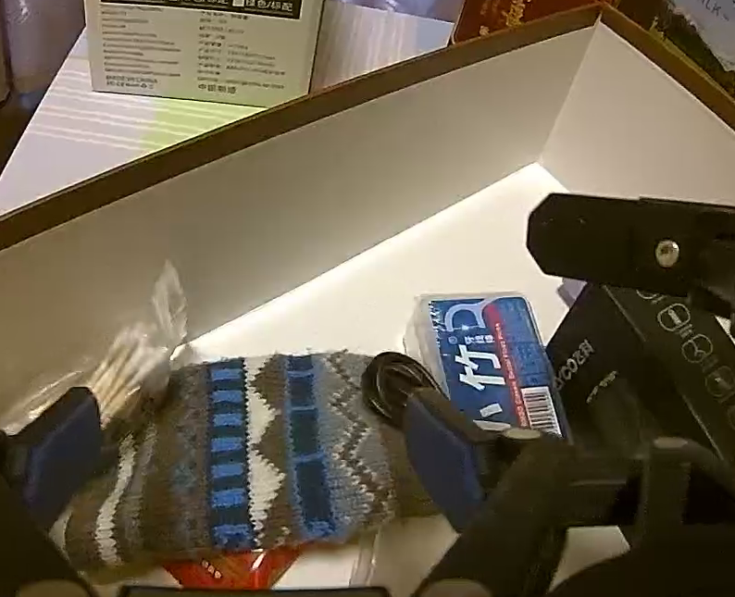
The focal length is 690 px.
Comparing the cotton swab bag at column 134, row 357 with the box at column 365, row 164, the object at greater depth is the box.
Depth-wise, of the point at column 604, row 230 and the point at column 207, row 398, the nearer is the point at column 604, row 230.
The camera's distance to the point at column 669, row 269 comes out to 142 mm.
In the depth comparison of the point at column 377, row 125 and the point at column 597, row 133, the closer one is the point at column 377, row 125.
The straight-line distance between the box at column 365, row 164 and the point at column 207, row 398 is 112 mm.
